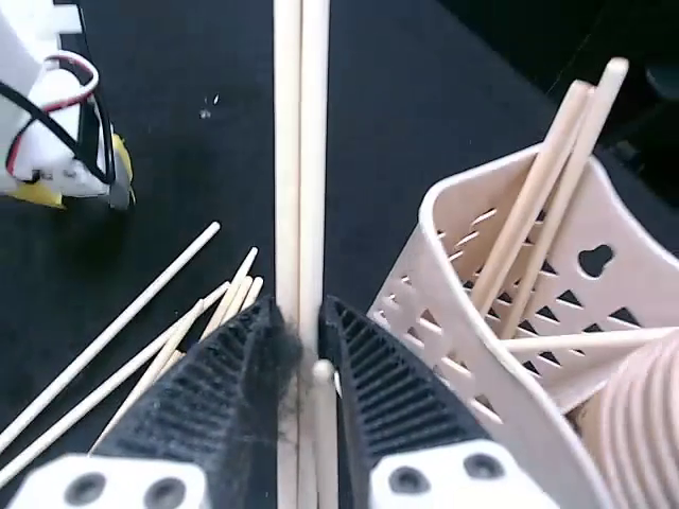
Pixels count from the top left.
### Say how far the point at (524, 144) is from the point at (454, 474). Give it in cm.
Roughly 35.7 cm.

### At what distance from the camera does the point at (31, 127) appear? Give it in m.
Estimated at 0.223 m.

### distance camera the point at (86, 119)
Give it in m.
Around 0.236 m.

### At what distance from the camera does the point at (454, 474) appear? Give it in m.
The depth is 0.074 m.

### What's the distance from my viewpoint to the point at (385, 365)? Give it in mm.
About 103 mm.

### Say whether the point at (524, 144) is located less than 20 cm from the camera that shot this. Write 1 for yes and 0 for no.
0

